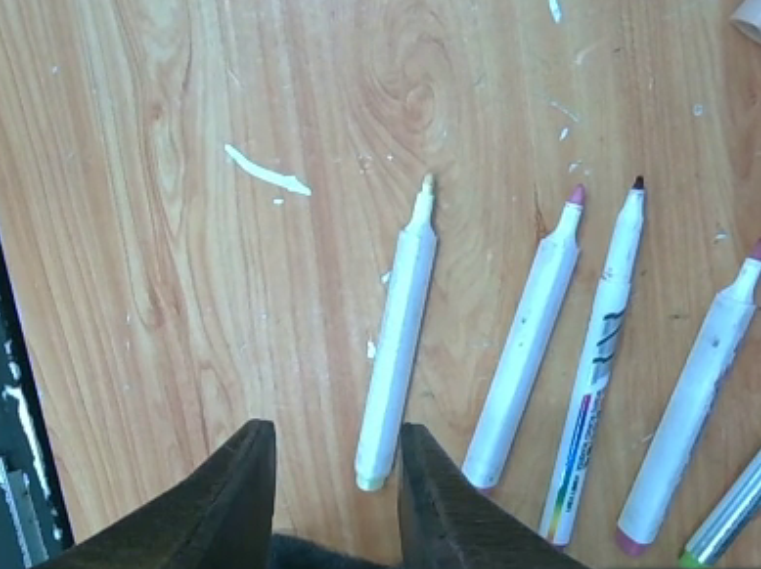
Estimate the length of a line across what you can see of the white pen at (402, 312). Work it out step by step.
Real size: about 11.2 cm
Opposite edges: (367, 490), (430, 176)
Apparent size = sqrt((430 - 367)^2 + (490 - 176)^2) = 320 px
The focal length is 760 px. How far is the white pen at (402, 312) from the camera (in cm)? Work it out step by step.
Depth = focal length * real size / apparent size = 760 * 11.2 / 320 = 26.6 cm
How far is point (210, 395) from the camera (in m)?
0.287
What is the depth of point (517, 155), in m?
0.246
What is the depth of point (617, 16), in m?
0.231
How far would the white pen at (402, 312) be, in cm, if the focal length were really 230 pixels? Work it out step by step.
Depth = focal length * real size / apparent size = 230 * 11.2 / 320 = 8.1 cm
